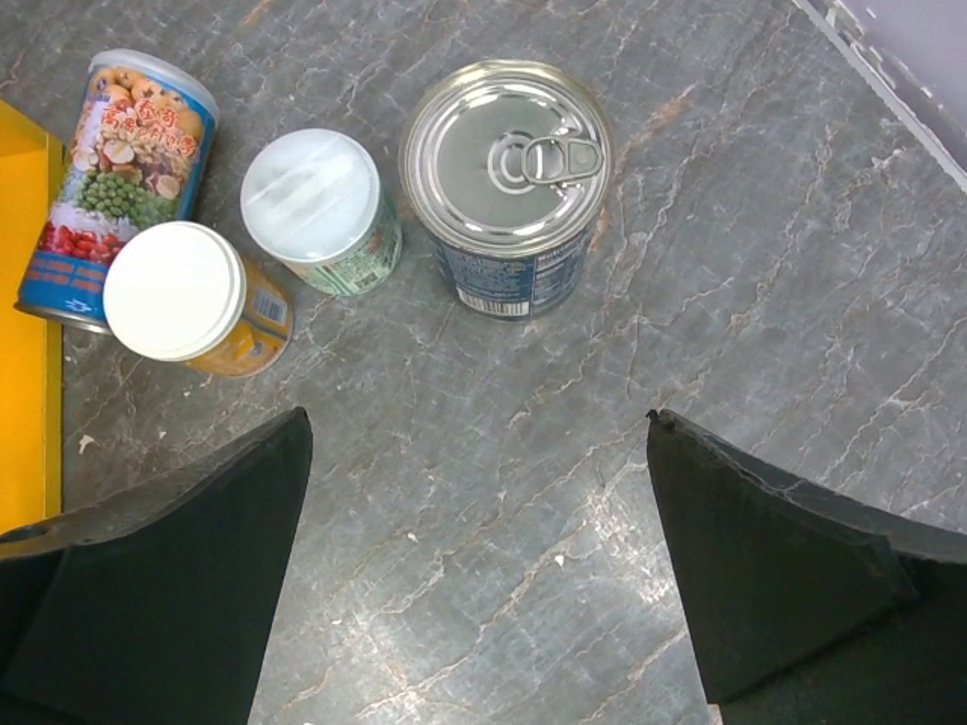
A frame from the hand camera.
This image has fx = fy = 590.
[request] In this photo, which edge of the silver-topped can at x=508, y=147 faces toward the white-lidded can at x=318, y=210: right or left?
[reply] left
[request] To increase the gap between the silver-topped can at x=508, y=147 and the white-lidded can at x=318, y=210 by moving only the silver-topped can at x=508, y=147, do I sweep it right or left in the image?
[reply] right
